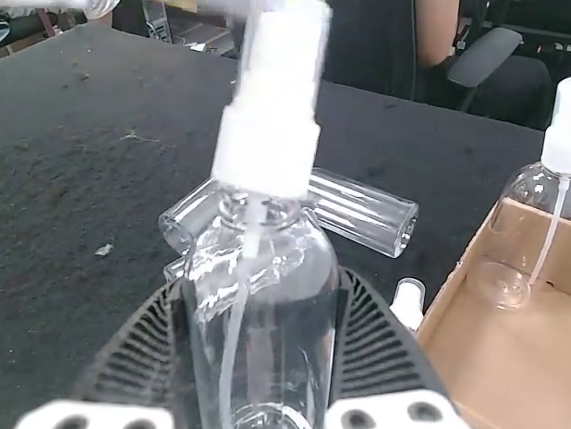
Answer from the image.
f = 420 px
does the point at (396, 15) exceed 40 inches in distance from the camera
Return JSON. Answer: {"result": false}
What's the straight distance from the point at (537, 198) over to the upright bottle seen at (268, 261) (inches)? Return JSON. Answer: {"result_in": 7.2}
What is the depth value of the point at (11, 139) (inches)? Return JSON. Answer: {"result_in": 17.0}
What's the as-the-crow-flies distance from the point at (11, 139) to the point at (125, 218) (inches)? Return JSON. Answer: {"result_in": 8.0}
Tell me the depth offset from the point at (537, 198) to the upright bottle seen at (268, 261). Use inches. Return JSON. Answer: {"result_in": -4.7}
